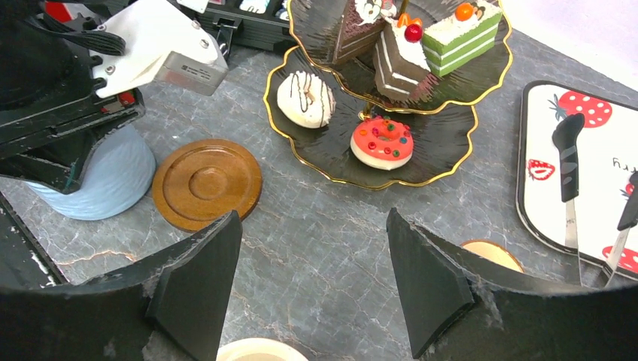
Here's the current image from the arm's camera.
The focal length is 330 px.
Relative to the camera, the tiered stand seen at [451, 128] sits at a depth of 37.8 centimetres.
The depth of pixel [214, 303] is 11.0 centimetres.
The camera is separated from pixel [320, 88] by 37.3 centimetres.
Comparing pixel [136, 212] with pixel [217, 233], the nearer to the camera is pixel [217, 233].
Pixel [394, 224] lies at roughly 13.7 centimetres from the camera.
